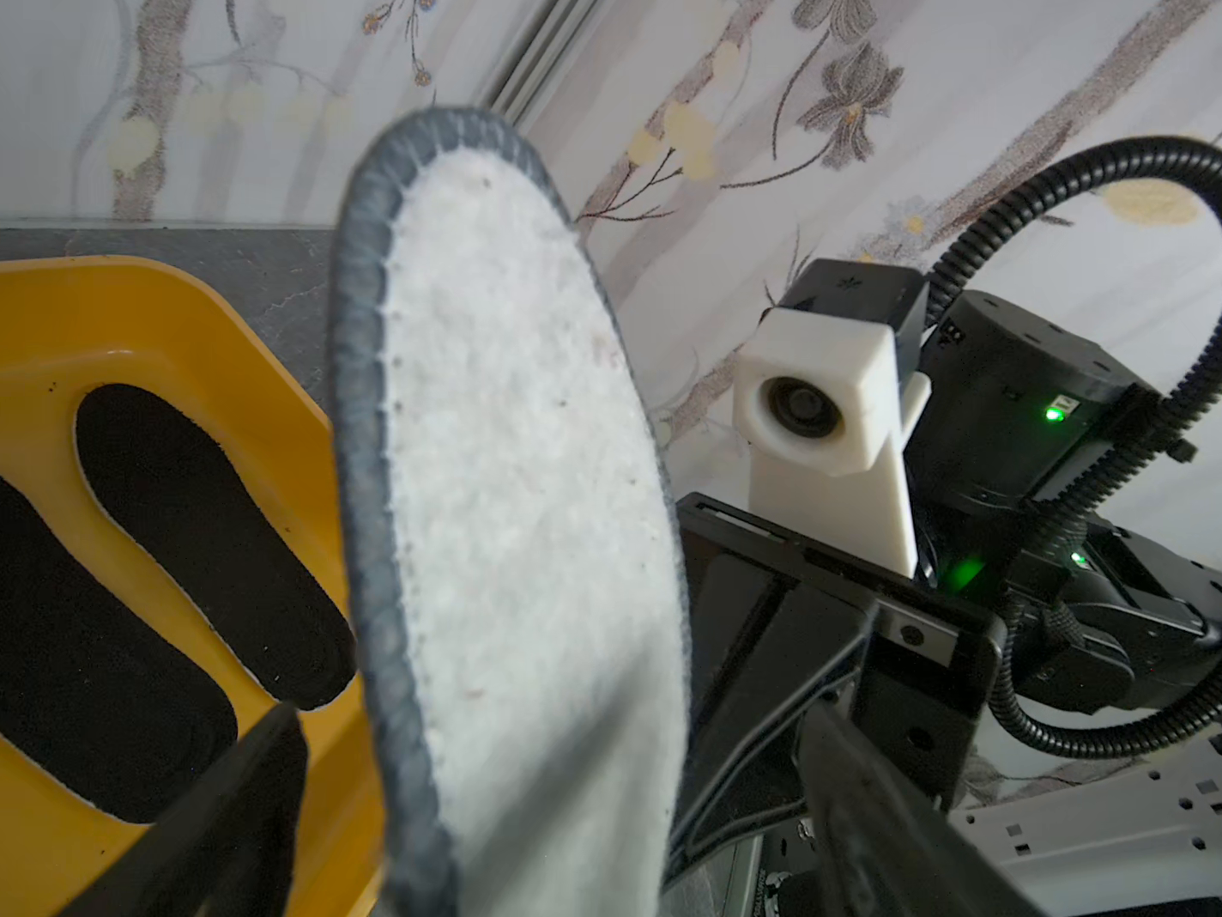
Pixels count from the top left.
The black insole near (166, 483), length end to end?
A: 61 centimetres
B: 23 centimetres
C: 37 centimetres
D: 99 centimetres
B: 23 centimetres
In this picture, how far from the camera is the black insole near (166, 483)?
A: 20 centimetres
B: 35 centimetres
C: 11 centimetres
B: 35 centimetres
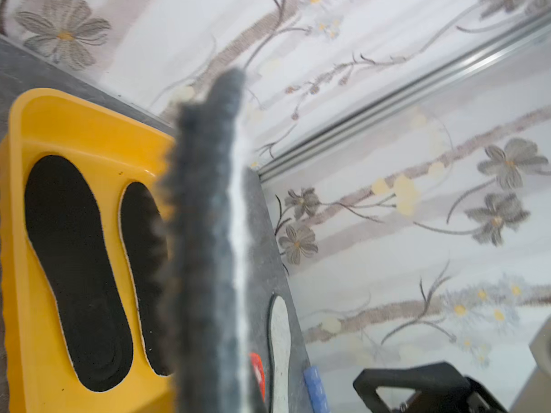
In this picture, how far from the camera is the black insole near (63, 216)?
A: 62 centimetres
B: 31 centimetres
B: 31 centimetres
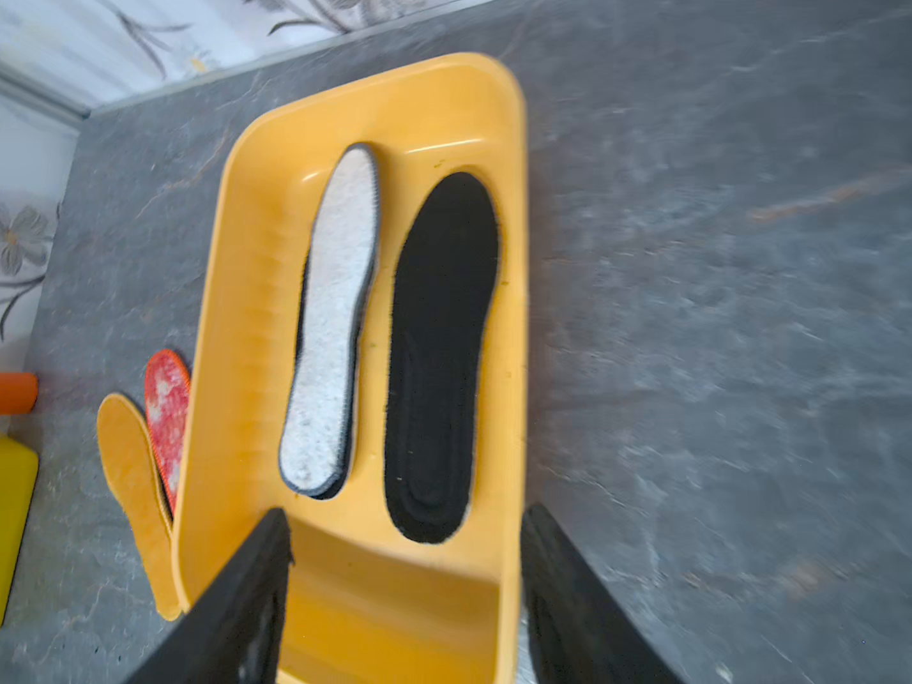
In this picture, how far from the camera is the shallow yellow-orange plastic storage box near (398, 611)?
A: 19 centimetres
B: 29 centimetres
B: 29 centimetres
